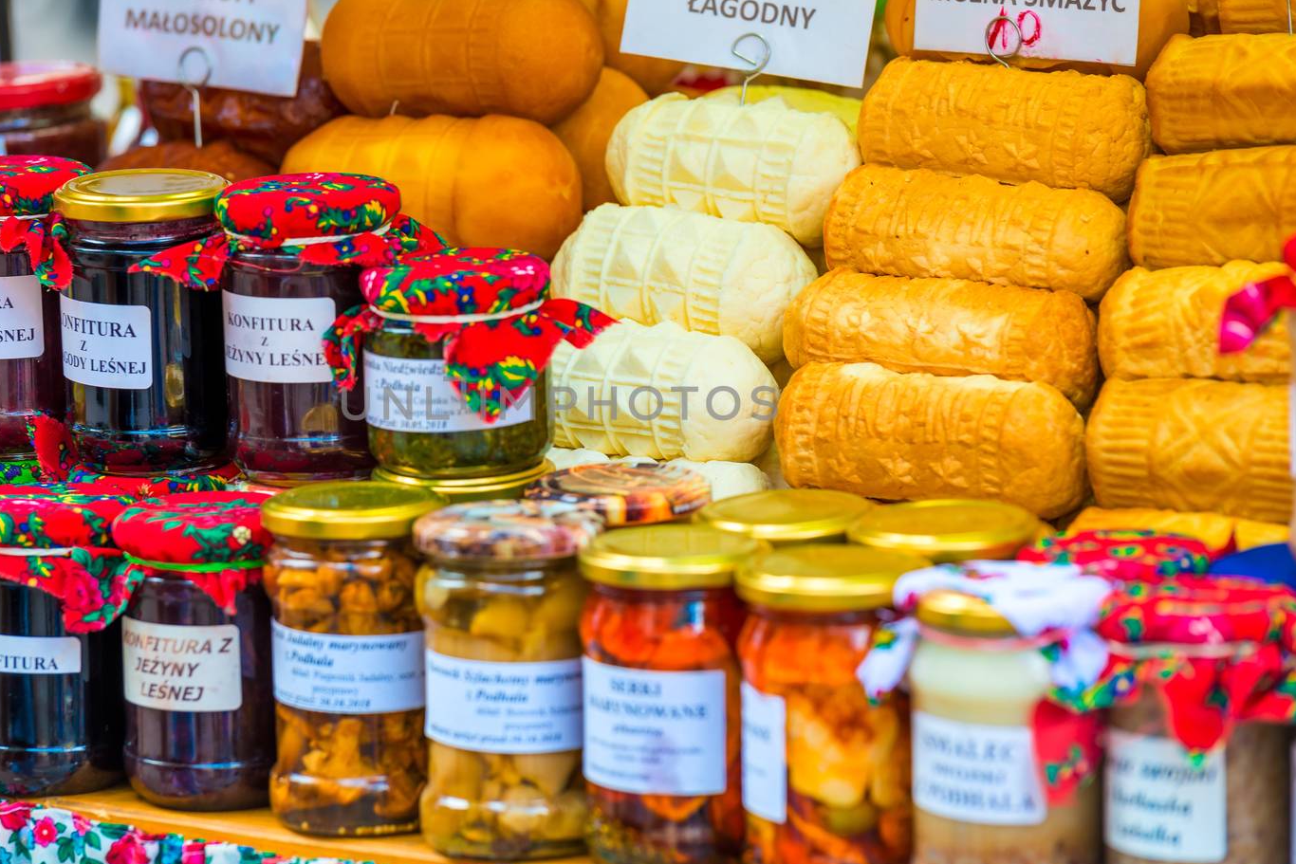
* **breadth of the jar of pickled mushroom at (505,679):** 6.0 cm
* **the jar with red floral fabric cover at (198,653) longest visible dimension:** 12.8 cm
* **width (the jar with red floral fabric cover at (198,653)):** 5.8 cm
* **longest side of the red floral fabric jar cover at (300,226):** 13.2 cm
* **the jar of pickled mushroom at (505,679) actual length:** 13.8 cm
